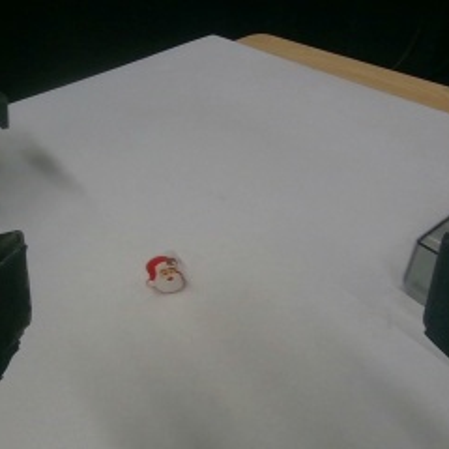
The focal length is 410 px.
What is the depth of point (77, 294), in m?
0.267
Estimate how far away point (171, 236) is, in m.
0.299
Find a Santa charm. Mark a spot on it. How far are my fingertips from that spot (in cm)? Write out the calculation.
Where the fingertips would meet: at (216, 247), depth ≈ 11.2 cm
Santa charm: at (167, 279), depth ≈ 25.4 cm
Ahead = object depth - fingertip depth = 25.4 - 11.2 = 14.2 cm
Right of the fingertips ≈ -1.9 cm
Down from the fingertips ≈ 2.8 cm
Straight-line distance = sqrt(ahead^2 + right^2 + down^2) = sqrt(14.2^2 + (-1.9)^2 + 2.8^2) = 14.6 cm
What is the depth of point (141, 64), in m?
0.560
